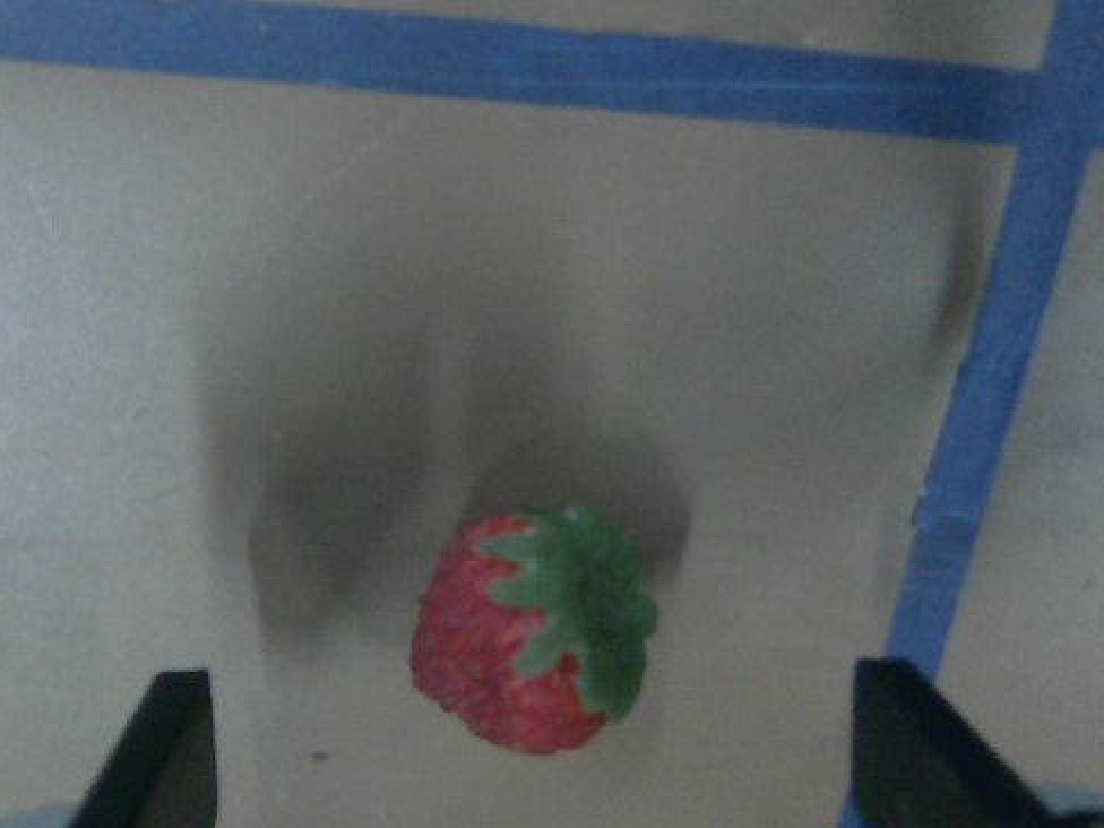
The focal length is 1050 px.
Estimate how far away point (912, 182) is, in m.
0.143
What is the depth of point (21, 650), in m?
0.156
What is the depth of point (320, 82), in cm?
13.4
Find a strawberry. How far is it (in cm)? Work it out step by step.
Location: (537, 618)
Opposite edges: (506, 745), (563, 507)
Apparent span = sqrt((563 - 506)^2 + (745 - 507)^2) = 245 px
Physical span: about 3.1 cm
Distance from the camera = focal length * physical span / apparent span = 1050 * 3.1 / 245 = 13.3 cm
